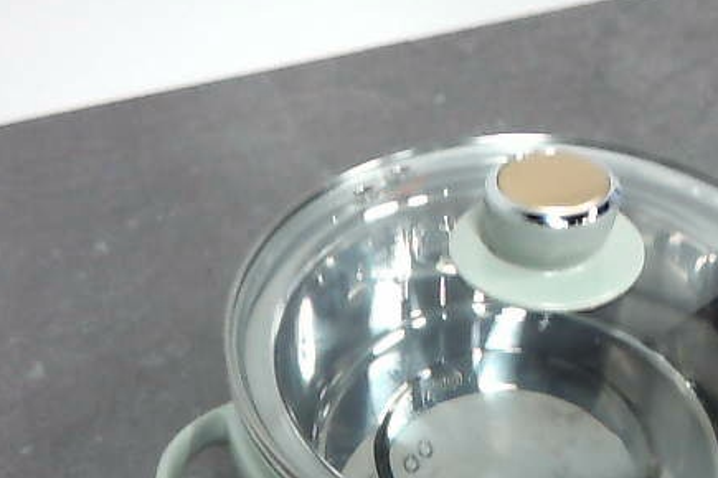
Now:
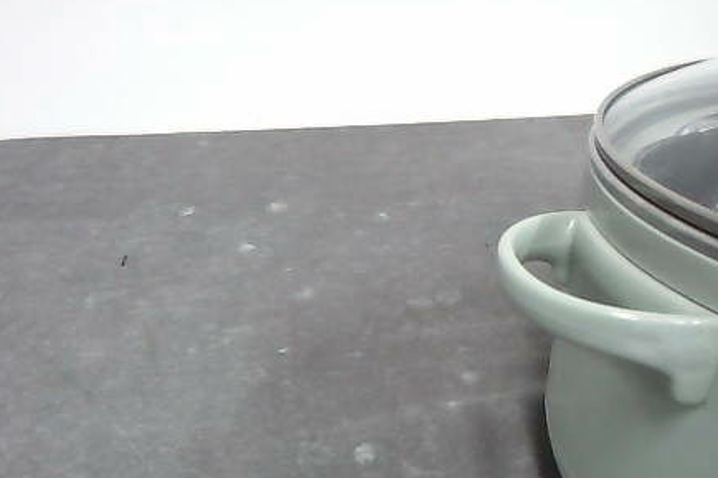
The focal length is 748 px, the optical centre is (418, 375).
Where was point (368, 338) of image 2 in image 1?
[107, 417]
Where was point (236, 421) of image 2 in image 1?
out of view
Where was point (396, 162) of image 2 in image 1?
[108, 164]
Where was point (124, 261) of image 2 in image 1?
out of view
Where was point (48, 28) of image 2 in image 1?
out of view
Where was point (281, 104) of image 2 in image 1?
out of view
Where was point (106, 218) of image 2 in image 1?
out of view
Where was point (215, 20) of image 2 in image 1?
out of view
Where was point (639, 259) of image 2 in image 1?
[264, 475]
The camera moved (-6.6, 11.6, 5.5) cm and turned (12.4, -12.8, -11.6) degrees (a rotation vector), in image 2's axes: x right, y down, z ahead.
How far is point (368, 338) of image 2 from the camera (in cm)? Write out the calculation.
Match in image 1: (107, 417)
Lens distortion: small
With the camera's turn undone = (107, 417) rotated by (-12.4, 12.8, 11.6) degrees = (265, 530)
Parallax in y = 530 − 338 = 192 px
Pixels from centre = 530 − 375 = 155 px
Depth = (focal length × move down − pixels from centre × move ahead) ÷ parallax = (748 × 11.6 − 155 × 5.5) ÷ 192 = (8676.8 − 852.5) ÷ 192 = 7824.3 ÷ 192 = 40.8 cm
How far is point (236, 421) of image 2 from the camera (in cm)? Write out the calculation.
Match in image 1: out of view, so can't triangulate
Depth ≈ 34.9 cm
